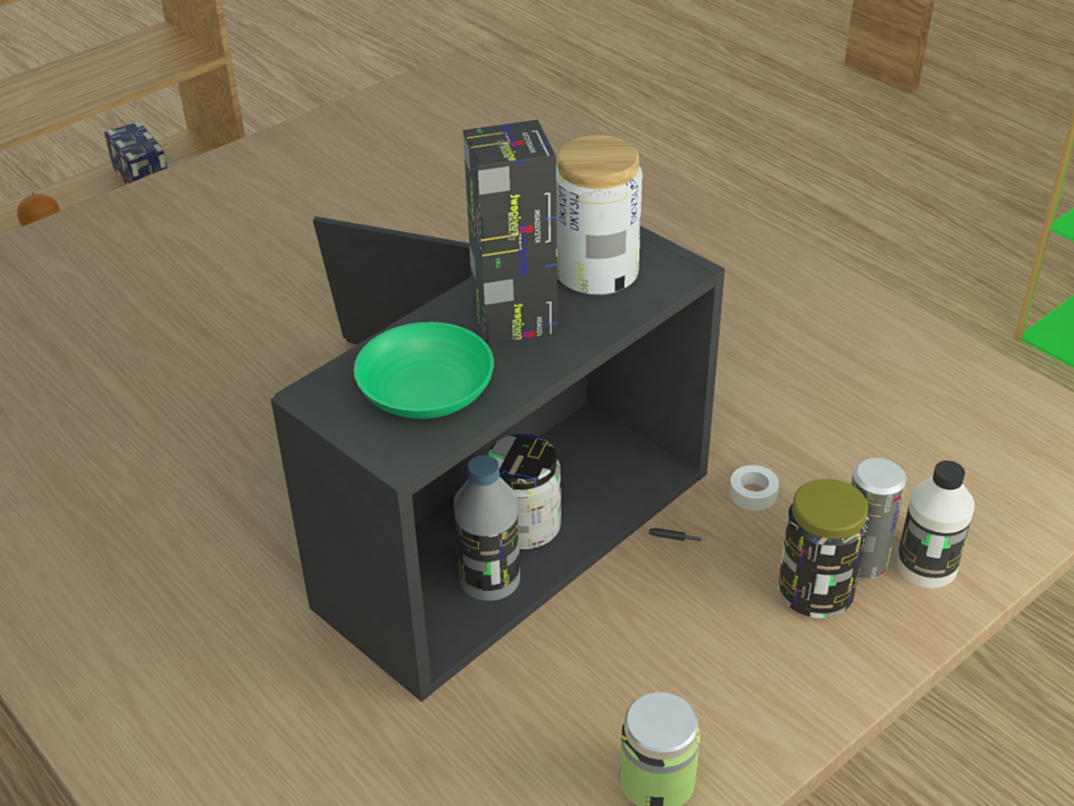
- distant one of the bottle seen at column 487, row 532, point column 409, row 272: point column 409, row 272
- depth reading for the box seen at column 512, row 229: 1.26 metres
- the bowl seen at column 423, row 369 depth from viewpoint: 1.31 metres
